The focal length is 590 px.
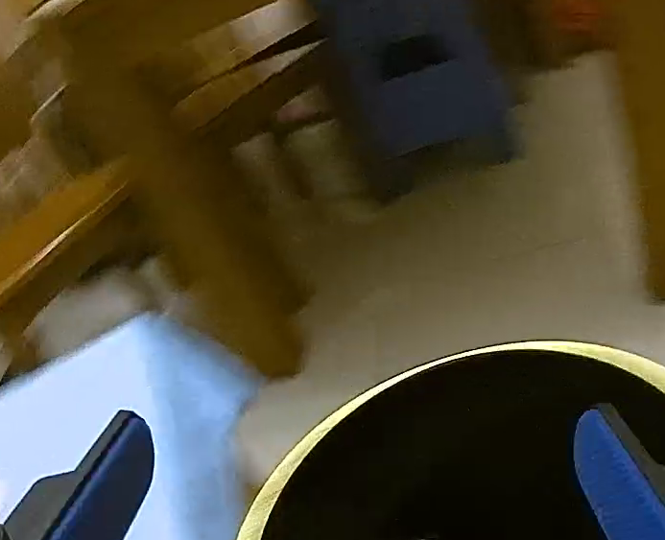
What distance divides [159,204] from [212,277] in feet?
0.510

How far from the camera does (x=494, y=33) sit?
1.789 m

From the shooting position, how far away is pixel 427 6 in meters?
1.277

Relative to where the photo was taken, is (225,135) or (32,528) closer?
(32,528)

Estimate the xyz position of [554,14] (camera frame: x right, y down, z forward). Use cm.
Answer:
(74.3, -86.2, 176.0)

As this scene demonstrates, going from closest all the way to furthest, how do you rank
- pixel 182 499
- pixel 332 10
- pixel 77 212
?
pixel 182 499 < pixel 77 212 < pixel 332 10

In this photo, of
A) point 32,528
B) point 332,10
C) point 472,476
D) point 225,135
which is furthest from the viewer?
point 332,10

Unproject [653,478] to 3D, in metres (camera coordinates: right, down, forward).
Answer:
(0.052, 0.034, 0.081)

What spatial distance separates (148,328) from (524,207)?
39.92 inches

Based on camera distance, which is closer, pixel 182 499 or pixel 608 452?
pixel 608 452

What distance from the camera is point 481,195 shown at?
1388mm

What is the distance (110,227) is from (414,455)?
76.5 cm

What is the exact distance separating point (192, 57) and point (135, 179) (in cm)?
83.1

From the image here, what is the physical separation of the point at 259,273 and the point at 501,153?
74.0 cm

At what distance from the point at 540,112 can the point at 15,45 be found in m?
1.444

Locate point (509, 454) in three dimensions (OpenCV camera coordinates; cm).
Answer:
(11.0, 11.7, 34.7)

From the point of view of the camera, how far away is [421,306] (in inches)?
45.54

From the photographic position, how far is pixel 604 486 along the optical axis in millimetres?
94

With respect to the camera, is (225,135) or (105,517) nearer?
(105,517)

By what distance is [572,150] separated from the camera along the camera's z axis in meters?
1.378

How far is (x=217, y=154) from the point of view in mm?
1088

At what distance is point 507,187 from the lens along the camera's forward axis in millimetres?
1373

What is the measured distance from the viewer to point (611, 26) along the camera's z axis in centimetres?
62.4
